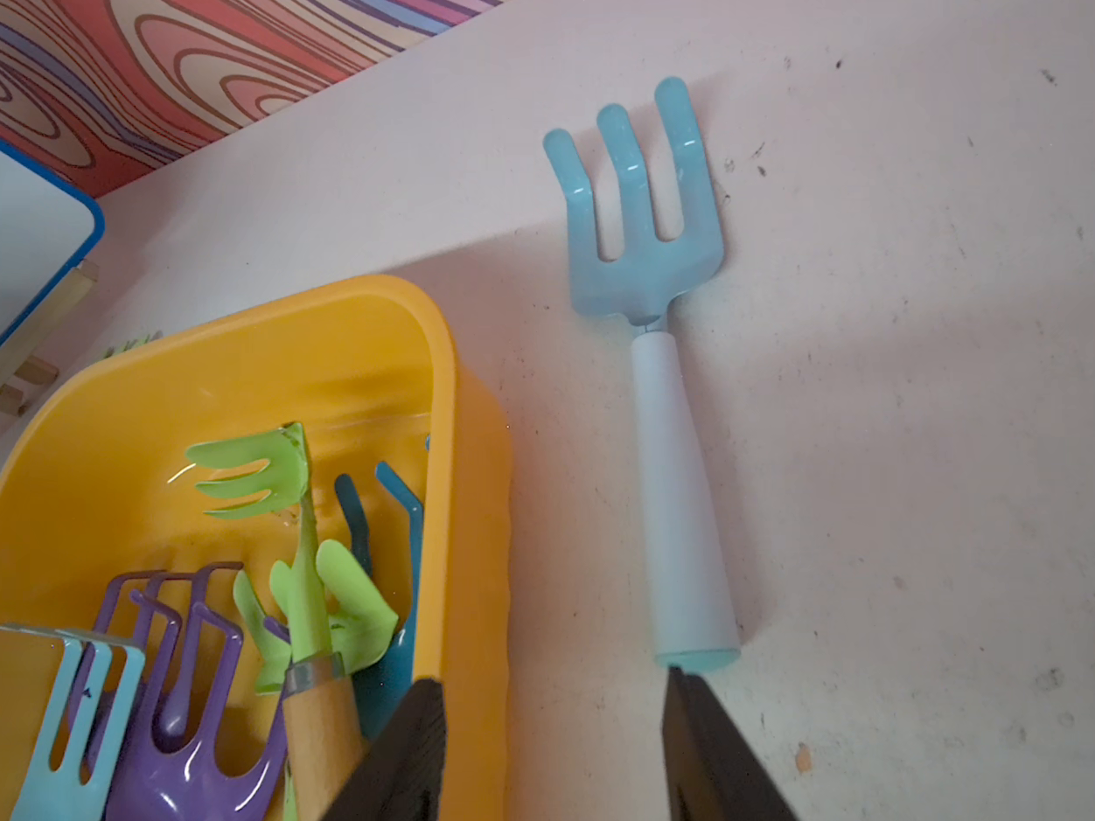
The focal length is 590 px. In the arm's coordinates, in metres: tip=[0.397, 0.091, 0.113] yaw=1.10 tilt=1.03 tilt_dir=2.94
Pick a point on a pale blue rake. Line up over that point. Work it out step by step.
Pale blue rake: at (678, 485)
Where the gripper would land: (703, 716)
Gap right in the picture ≈ 0.002 m
Gap up in the picture ≈ 0.060 m
Picture right, in the arm's axes = (cos(yaw), sin(yaw)) = (cos(1.10), sin(1.10)) = (0.454, 0.891)
Picture up, in the arm's axes = (-sin(yaw), cos(yaw)) = (-0.891, 0.454)
Move = gap right × picture right + gap up × picture up = 0.002 × (0.454, 0.891) + 0.060 × (-0.891, 0.454) = (-0.053, 0.029) m
Goal = tip + move = (0.397, 0.091) + (-0.053, 0.029) = (0.344, 0.120) m
Distance to move = √((-0.053)² + 0.029²) = 0.060 m
Lined up before moving (within 0.02 m)? 0.060 ≥ 0.02, so no
